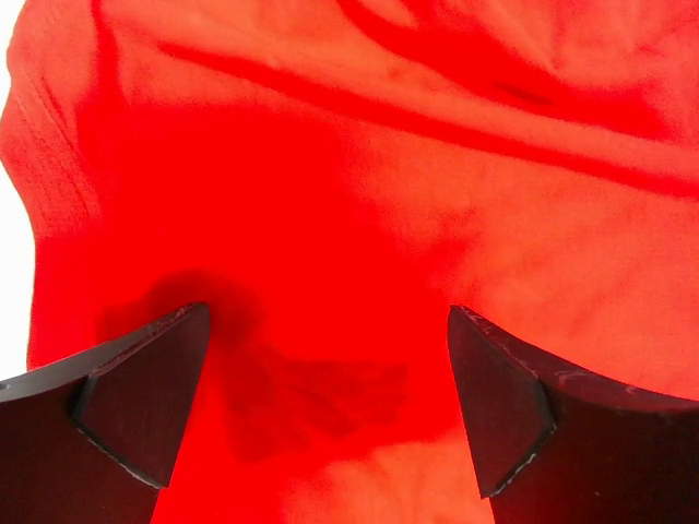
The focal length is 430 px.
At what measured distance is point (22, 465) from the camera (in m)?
0.065

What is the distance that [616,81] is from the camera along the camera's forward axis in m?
0.156

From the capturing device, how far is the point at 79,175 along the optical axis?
136 mm

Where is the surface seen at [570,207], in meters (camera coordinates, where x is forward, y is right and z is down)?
(0.166, 0.089, -0.023)

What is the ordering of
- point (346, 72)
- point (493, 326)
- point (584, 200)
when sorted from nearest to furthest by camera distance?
1. point (493, 326)
2. point (346, 72)
3. point (584, 200)

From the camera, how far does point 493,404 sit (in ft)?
0.340

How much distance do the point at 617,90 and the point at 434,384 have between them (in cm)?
13.1

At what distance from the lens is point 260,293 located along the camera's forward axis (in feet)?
0.506

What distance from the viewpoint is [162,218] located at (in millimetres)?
144

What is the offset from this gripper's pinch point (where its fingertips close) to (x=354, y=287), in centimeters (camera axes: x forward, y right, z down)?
(1.0, 1.0, -0.9)

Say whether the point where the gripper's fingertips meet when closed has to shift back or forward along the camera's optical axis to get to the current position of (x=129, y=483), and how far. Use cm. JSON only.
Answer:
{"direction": "back", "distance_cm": 5.3}

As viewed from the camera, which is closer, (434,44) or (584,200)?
(434,44)

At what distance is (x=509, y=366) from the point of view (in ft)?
0.307

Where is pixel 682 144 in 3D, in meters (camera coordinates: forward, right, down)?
(0.164, 0.132, -0.047)

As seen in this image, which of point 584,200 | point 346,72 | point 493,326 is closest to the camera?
point 493,326

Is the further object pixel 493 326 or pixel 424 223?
pixel 424 223

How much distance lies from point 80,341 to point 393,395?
0.382 ft

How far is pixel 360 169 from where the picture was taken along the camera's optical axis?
14.9cm

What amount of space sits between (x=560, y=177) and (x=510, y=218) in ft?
0.083

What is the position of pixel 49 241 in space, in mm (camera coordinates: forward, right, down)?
(140, -96, -8)

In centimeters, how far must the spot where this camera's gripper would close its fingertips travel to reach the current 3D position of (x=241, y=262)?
3.5

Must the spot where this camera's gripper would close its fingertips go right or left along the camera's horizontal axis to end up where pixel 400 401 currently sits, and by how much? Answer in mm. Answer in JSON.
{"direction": "right", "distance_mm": 29}

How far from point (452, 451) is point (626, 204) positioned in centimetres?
12.3

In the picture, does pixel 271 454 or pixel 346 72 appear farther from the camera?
pixel 271 454

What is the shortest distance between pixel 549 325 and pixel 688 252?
0.221 ft

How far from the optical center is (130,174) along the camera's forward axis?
0.461 ft

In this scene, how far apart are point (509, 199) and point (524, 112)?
0.031 m
